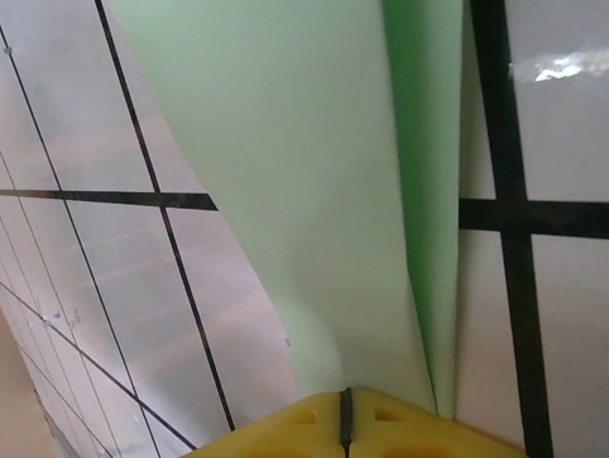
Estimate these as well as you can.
The depth of the spot at pixel (85, 98) is 15.1 centimetres.
Seen from the camera, the creased paper at (274, 115) lies at a depth of 8.2 centimetres.
The spot at pixel (460, 309) lies at roughly 6.7 centimetres from the camera.
The actual distance between the creased paper at (274, 115) and the spot at pixel (278, 134) is close to 0.3 centimetres.
Relative to the camera, the spot at pixel (355, 291) sits at a depth of 8.2 centimetres.
